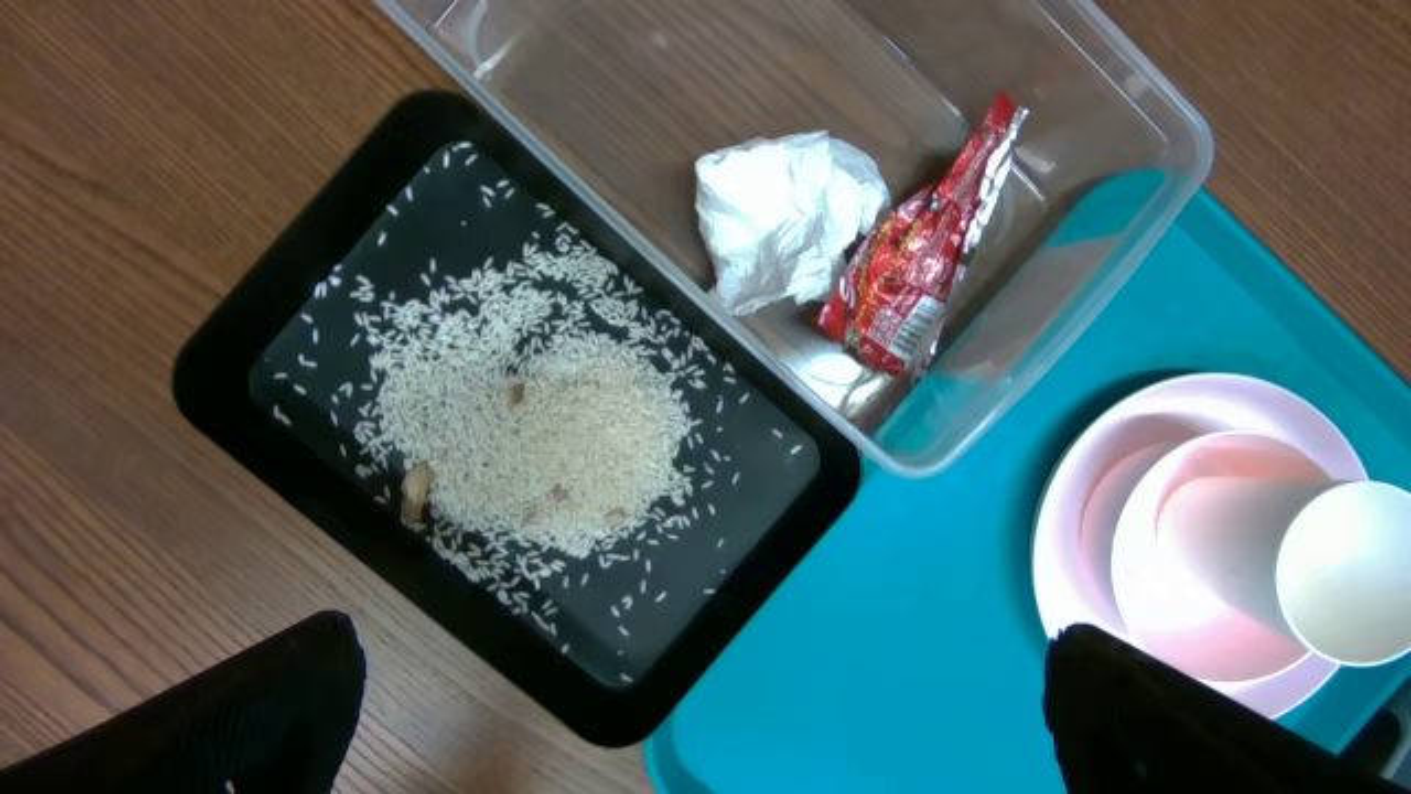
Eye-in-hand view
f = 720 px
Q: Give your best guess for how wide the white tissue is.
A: A gripper closing on the white tissue needs an opening of about 8.5cm.
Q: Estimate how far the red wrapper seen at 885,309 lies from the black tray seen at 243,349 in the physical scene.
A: The segment joining the black tray seen at 243,349 and the red wrapper seen at 885,309 has a length of 30.2cm.
